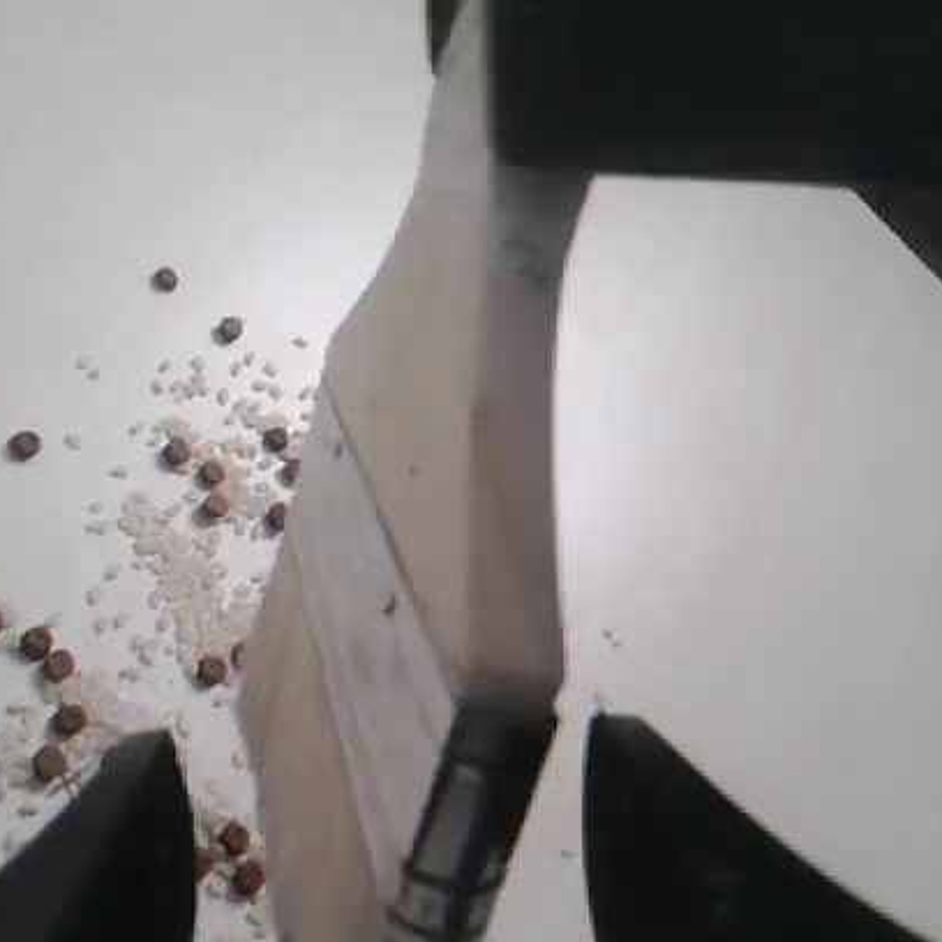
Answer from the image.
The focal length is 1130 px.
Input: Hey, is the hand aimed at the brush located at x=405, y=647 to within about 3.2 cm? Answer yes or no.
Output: yes
